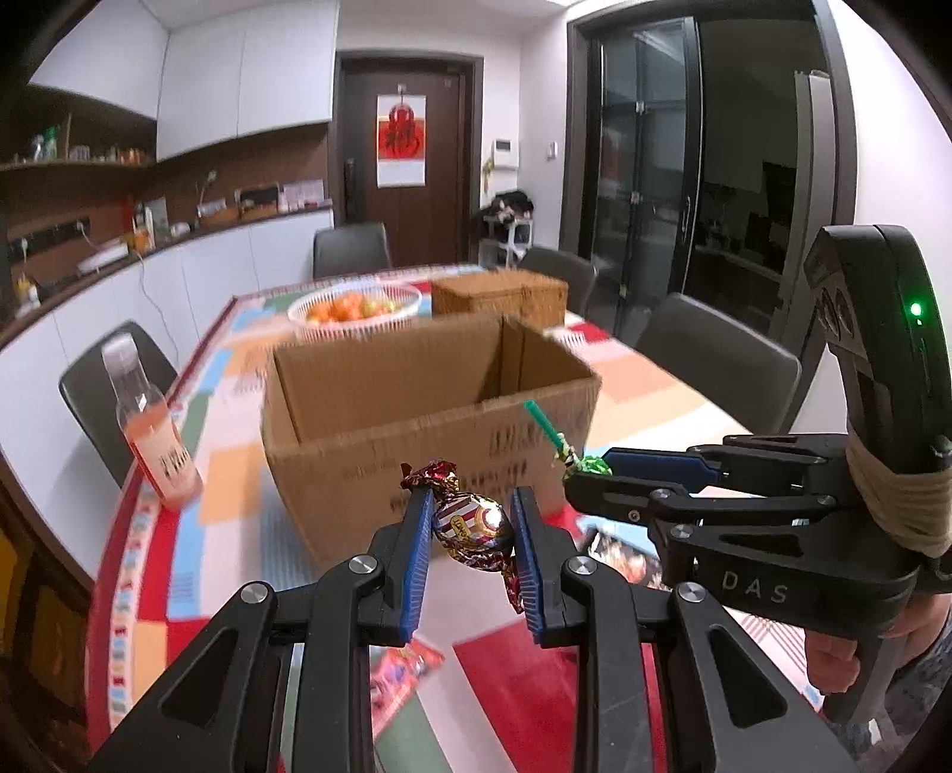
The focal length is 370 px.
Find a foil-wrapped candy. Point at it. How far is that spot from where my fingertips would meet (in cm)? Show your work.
Where the fingertips would meet: at (470, 500), depth ≈ 13.1 cm
Foil-wrapped candy: at (470, 524), depth ≈ 10.7 cm
Forward = object depth - fingertip depth = 10.7 - 13.1 = -2.4 cm
Right of the fingertips ≈ 0.0 cm
Down from the fingertips ≈ 0.2 cm
Straight-line distance = √(forward² + right² + down²) = √((-2.4)² + 0.0² + 0.2²) = 2.4 cm
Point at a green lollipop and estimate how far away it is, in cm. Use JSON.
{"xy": [600, 468], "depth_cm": 15.9}
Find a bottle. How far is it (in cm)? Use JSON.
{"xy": [170, 460], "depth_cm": 28.1}
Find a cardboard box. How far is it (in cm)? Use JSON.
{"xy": [431, 390], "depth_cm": 36.8}
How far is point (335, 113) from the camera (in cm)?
145.3
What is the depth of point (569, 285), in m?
0.892
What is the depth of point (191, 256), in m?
1.410
